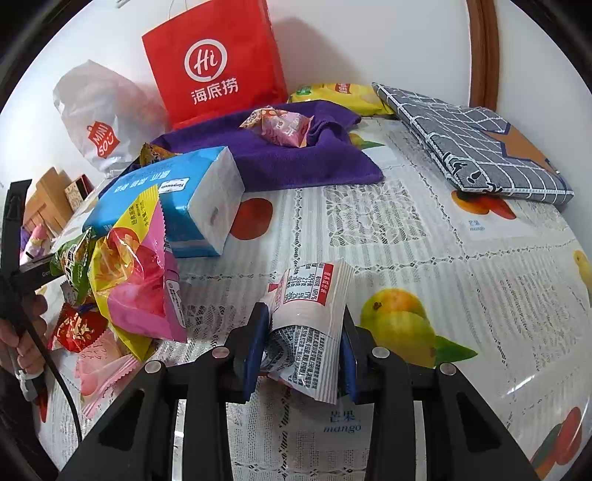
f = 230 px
How wide should I open the fingers to get around the white snack packet at (307, 303)?
[A] 1 cm
[B] 5 cm
[C] 3 cm
[D] 2 cm
[C]
Range to the red paper bag at (235, 79)?
[A] 288 cm
[B] 29 cm
[C] 62 cm
[D] 134 cm
[B]
What is the true 3D distance from the purple towel at (329, 161) to the red paper bag at (235, 79)?
[A] 75 cm
[B] 26 cm
[C] 126 cm
[D] 44 cm
[B]
Camera distance of the white snack packet at (307, 303)?
[A] 10 cm
[B] 1 cm
[C] 4 cm
[D] 2 cm
[A]
